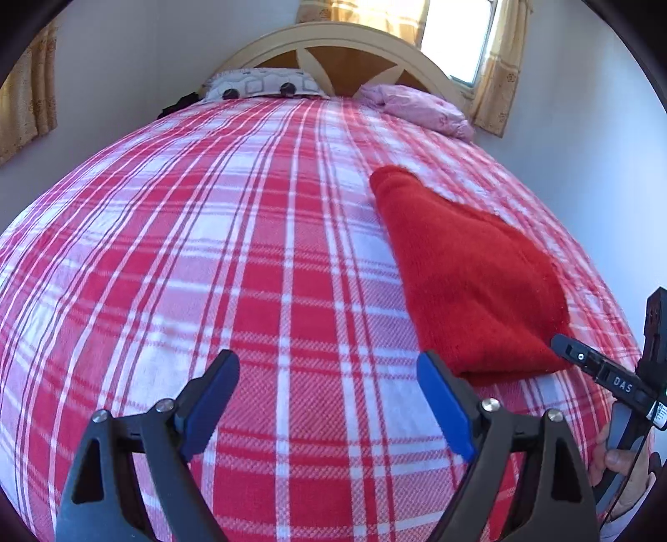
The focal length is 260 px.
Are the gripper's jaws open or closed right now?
The gripper is open, with its two jaws spread wide apart.
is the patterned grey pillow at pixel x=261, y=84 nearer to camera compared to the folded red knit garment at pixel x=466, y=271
no
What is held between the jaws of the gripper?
Nothing
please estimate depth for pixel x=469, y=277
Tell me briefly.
About 15.8 centimetres from the camera.
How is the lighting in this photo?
The room is brightly lit, with daylight coming through a window at the back.
